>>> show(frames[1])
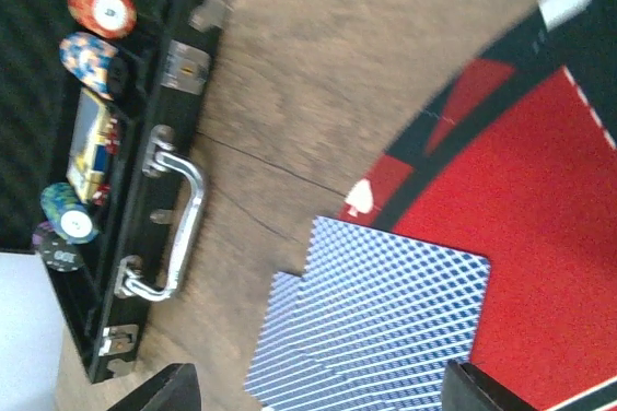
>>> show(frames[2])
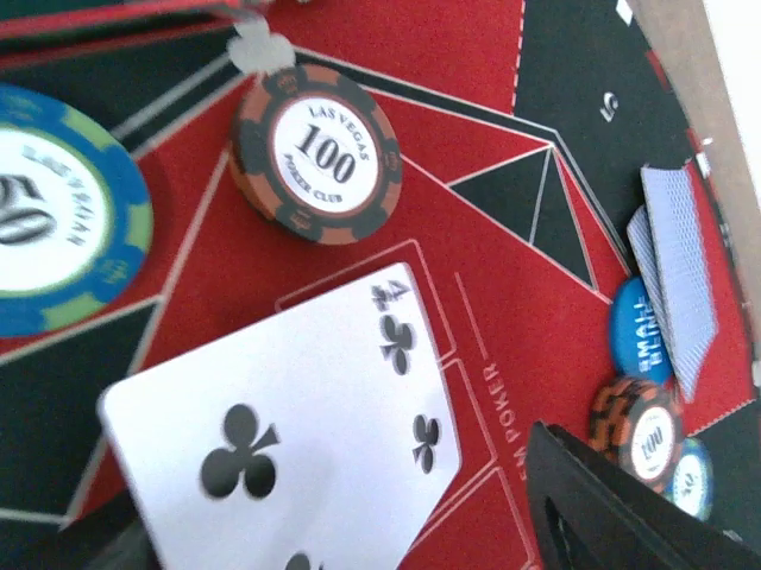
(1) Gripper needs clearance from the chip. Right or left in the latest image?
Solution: Right.
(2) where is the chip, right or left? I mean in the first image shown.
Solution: Left.
